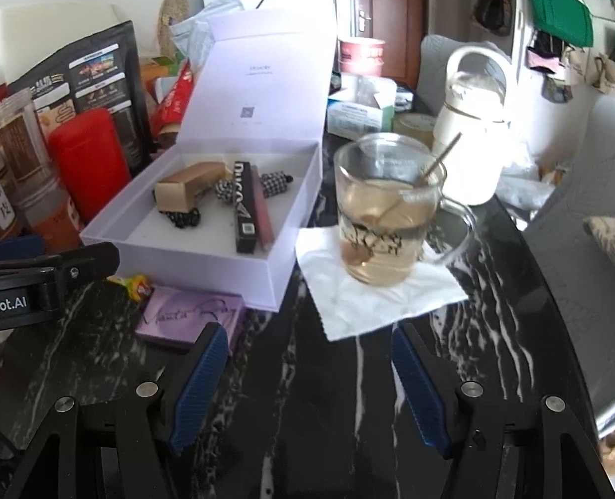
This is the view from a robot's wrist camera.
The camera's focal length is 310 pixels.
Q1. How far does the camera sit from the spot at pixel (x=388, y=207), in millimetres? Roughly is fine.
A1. Approximately 202 mm

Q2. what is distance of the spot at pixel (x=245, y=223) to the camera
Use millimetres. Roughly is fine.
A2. Approximately 294 mm

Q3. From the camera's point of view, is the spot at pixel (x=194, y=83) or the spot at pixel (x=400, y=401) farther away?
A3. The spot at pixel (x=194, y=83)

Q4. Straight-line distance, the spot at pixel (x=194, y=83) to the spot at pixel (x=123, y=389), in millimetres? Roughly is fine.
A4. Approximately 454 mm

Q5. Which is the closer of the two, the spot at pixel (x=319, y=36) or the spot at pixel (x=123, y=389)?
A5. The spot at pixel (x=123, y=389)

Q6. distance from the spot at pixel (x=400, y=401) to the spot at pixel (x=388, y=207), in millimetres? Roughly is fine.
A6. Approximately 137 mm

